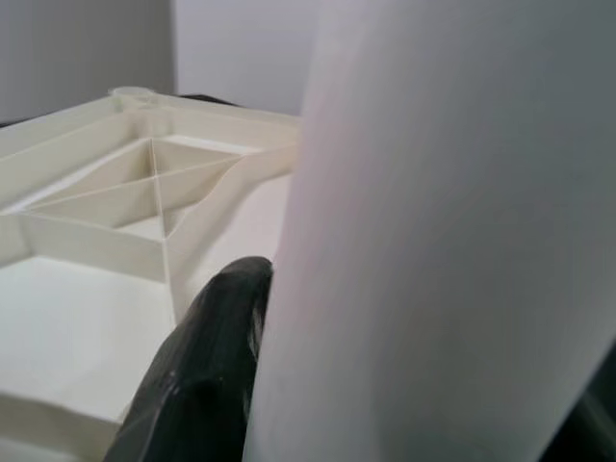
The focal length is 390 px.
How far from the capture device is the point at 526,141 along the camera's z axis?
0.050 m

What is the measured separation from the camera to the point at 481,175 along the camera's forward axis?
0.169 ft

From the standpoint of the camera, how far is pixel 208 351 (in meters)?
0.061

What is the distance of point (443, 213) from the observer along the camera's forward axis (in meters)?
0.054

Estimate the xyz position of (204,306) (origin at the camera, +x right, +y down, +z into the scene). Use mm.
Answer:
(-19, 15, 70)

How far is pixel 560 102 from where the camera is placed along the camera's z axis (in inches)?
1.87

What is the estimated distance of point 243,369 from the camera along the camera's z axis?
0.061 m

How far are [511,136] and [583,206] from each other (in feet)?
0.046

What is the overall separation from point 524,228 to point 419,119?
2.0 centimetres

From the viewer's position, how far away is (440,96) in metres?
0.051

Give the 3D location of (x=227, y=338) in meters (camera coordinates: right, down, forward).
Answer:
(-0.013, 0.018, 0.063)

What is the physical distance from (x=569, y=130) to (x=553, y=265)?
0.061 ft

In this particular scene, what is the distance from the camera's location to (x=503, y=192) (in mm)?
52

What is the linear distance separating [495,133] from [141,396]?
0.208 ft

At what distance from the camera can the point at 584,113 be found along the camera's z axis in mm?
48

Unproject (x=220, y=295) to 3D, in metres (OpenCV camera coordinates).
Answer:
(-0.016, 0.013, 0.072)
